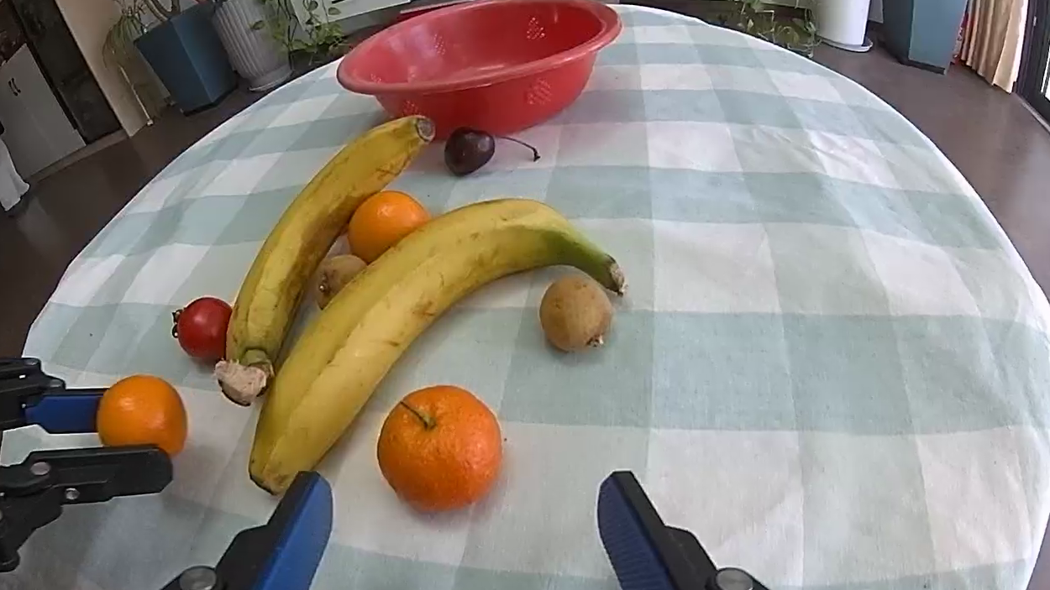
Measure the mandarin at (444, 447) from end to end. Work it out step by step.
Real size ≈ 3.8 cm
Edges: (379, 469), (500, 429)
Apparent size = sqrt((500 - 379)^2 + (469 - 429)^2) = 127 px
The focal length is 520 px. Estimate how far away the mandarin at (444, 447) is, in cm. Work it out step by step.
Distance = focal length * real size / apparent size = 520 * 3.8 / 127 = 15.6 cm
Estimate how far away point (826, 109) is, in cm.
25.6
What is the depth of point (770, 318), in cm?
17.2
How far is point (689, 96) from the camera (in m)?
0.290
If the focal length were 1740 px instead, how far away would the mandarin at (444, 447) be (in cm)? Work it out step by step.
Distance = focal length * real size / apparent size = 1740 * 3.8 / 127 = 52.1 cm
